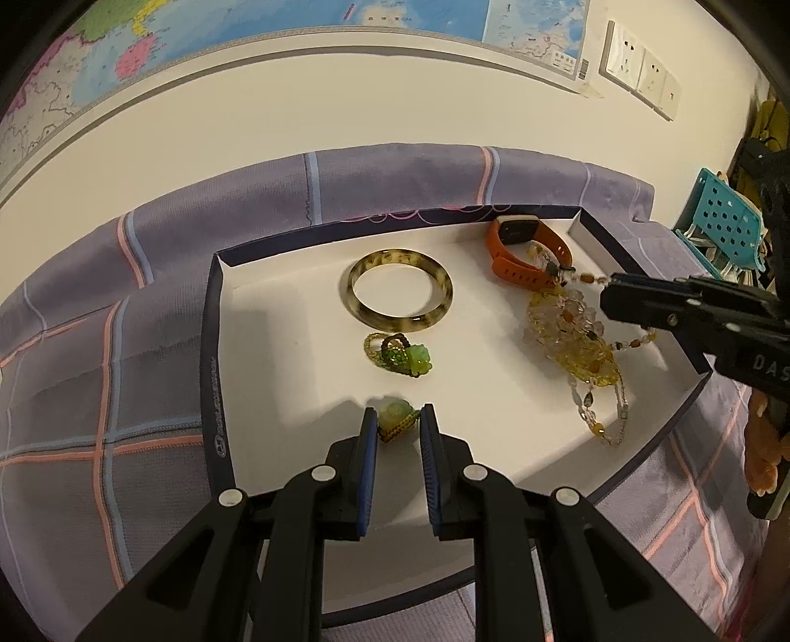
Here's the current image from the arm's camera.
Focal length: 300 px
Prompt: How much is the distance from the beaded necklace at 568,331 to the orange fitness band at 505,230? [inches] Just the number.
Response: 3.6

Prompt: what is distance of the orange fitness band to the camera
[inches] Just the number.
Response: 8.0

